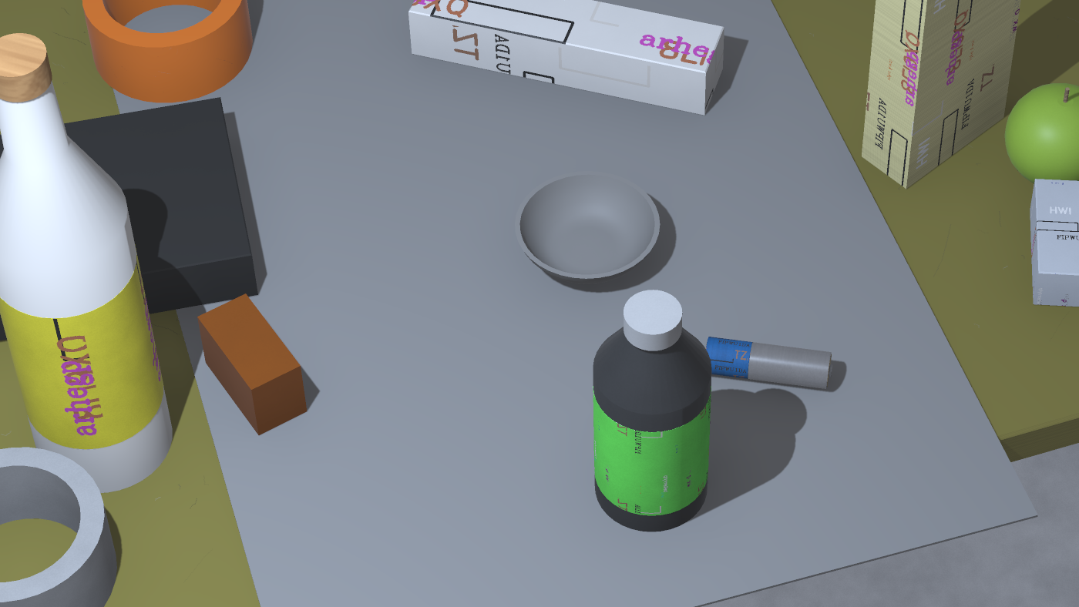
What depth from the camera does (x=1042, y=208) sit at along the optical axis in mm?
1626

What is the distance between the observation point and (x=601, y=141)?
1.707 metres

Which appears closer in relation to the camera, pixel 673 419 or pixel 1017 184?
pixel 673 419

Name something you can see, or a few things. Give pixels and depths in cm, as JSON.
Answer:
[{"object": "bottle", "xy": [73, 288], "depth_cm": 141.5}, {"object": "box", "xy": [577, 46], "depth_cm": 170.8}]

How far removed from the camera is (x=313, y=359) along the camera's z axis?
1.601 metres

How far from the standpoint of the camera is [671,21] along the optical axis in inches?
67.70

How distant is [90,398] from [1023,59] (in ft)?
2.084

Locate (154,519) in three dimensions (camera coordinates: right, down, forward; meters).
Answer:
(-0.211, 0.118, 1.532)

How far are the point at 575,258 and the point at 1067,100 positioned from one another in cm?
30.3

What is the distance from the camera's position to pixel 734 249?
1.647 m

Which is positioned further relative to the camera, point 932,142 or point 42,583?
point 932,142

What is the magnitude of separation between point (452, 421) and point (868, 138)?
317 millimetres

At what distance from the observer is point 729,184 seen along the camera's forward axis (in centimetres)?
168.1

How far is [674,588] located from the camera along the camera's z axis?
1.492 m

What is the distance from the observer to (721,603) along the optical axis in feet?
7.294

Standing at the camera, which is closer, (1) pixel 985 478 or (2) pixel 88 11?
(1) pixel 985 478

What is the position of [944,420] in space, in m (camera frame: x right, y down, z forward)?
(0.226, 0.066, 1.560)

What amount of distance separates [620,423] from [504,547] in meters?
0.111
